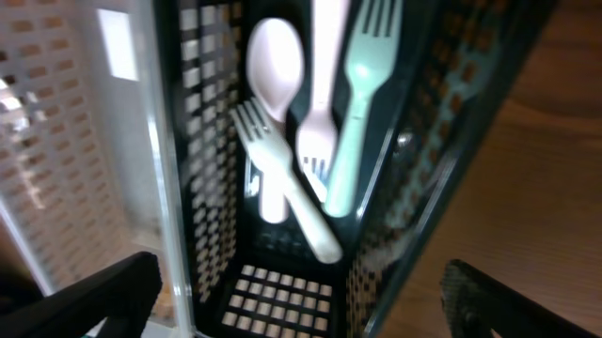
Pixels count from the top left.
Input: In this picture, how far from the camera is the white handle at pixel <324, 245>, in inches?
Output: approximately 10.0 inches
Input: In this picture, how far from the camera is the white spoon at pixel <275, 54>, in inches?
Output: approximately 7.2 inches
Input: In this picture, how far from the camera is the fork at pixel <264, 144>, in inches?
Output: approximately 8.1 inches
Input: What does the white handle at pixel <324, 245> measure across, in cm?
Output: approximately 1.8 centimeters
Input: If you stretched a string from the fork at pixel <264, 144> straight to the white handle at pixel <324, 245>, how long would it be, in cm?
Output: approximately 10.4 centimeters
